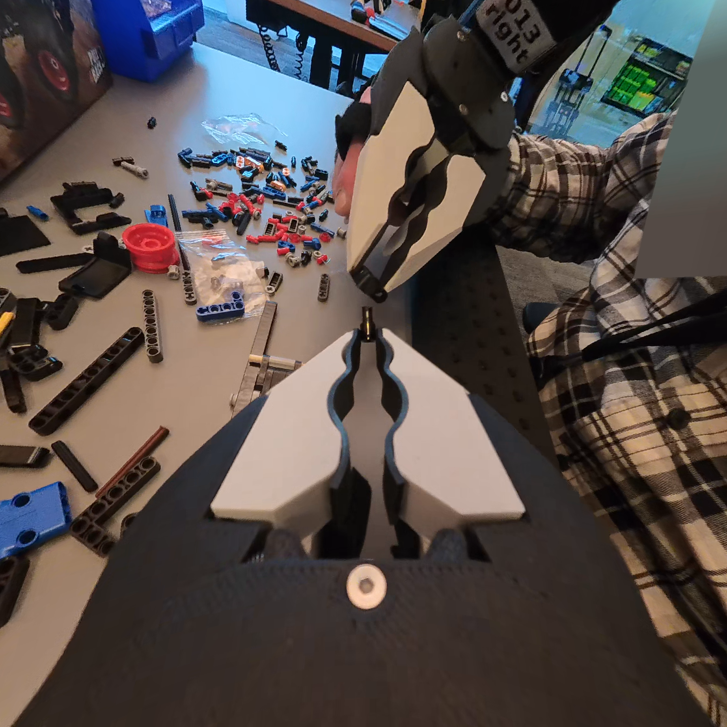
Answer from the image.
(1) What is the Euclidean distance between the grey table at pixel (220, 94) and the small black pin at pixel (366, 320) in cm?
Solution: Best guess: 48.0 centimetres.
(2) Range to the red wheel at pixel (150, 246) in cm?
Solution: About 22.8 centimetres from the camera.
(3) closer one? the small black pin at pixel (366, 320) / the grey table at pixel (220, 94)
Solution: The small black pin is nearer the lens.
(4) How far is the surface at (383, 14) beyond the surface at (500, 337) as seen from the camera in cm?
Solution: Roughly 112.7 centimetres.
